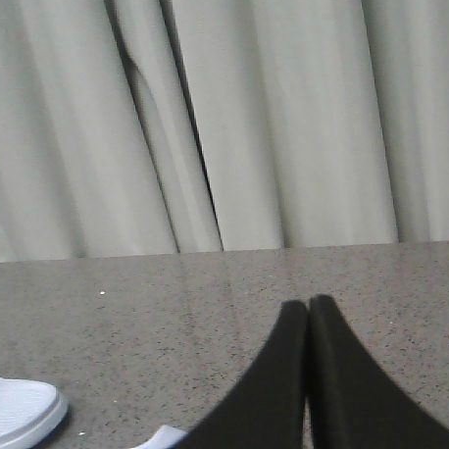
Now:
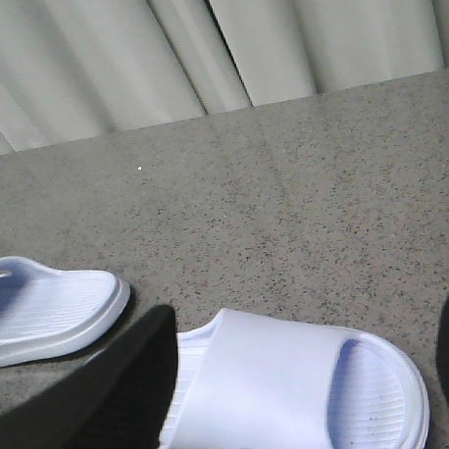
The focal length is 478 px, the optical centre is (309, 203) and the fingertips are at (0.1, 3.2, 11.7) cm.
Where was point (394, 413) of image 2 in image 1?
out of view
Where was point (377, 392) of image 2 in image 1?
out of view
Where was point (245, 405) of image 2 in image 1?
out of view
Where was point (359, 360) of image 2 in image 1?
out of view
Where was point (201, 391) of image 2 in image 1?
out of view
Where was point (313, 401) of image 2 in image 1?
out of view
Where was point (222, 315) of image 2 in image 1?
[162, 431]
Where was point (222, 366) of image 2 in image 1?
out of view
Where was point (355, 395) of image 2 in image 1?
out of view
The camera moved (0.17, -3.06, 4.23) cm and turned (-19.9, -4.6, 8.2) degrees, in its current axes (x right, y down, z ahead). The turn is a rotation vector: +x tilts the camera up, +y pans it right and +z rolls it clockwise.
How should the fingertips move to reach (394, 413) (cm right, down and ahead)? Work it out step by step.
Match in image 1: out of view, so can't triangulate
Depth ≈ 25.4 cm
Right of the camera ≈ 4.5 cm
Down from the camera ≈ 11.0 cm
Offset = (right, down, depth) − fingertips = (4.5, 11.0, 25.4) − (0.1, 3.2, 11.7) = (4.4, 7.8, 13.7) cm
Is that point where the fingertips would close? no
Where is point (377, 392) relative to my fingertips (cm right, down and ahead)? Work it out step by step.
Match in image 1: out of view, so can't triangulate
Depth ≈ 27.0 cm
Right of the camera = (x − centre x) × depth ÷ focal length = (377 − 309) × 27.0 ÷ 478 = 3.8 cm
Down from the camera = (y − centre y) × depth ÷ focal length = (392 − 203) × 27.0 ÷ 478 = 10.7 cm
Offset = (right, down, depth) − fingertips = (3.8, 10.7, 27.0) − (0.1, 3.2, 11.7) = (3.7, 7.5, 15.3) cm
Is that point where the fingertips would close? no
